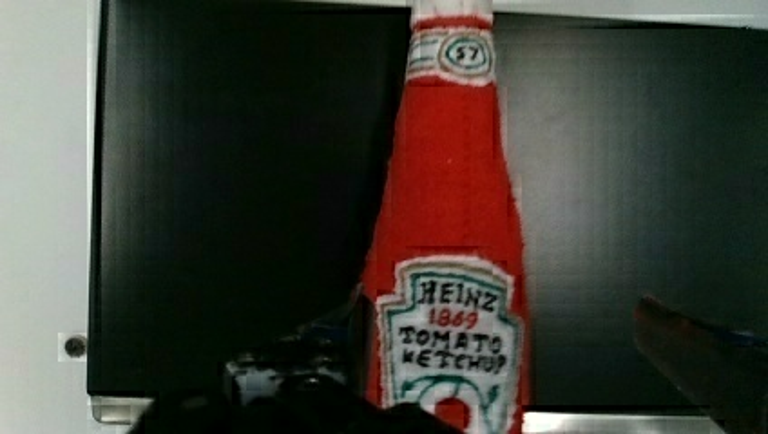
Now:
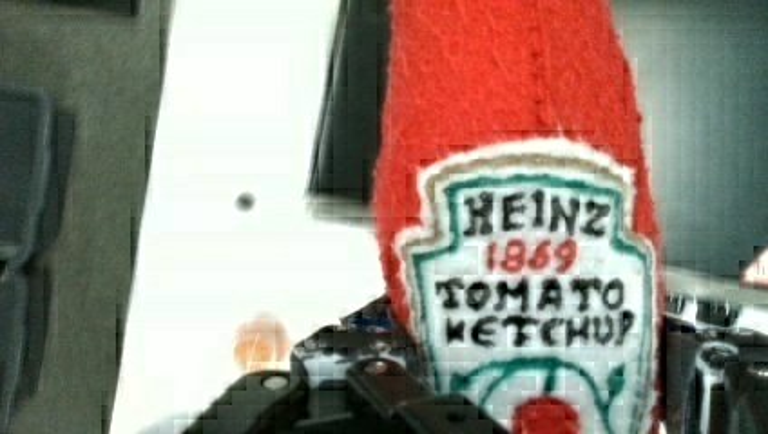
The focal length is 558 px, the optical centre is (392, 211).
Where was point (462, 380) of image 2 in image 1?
moved
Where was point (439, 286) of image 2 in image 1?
moved
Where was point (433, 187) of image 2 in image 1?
moved
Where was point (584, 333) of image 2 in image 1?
moved
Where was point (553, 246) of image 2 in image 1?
moved
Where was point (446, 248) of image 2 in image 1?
moved
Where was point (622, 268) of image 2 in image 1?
moved
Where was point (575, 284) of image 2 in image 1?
moved
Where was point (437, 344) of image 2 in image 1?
moved
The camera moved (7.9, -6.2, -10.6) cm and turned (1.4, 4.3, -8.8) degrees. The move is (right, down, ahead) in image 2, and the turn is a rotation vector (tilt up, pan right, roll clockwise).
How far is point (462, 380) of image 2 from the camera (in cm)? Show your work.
Same point in image 1: it moved, so can't triangulate
Estimated depth ~ 11.4 cm
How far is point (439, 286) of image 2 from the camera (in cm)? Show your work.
Same point in image 1: it moved, so can't triangulate
Estimated depth ~ 11.5 cm
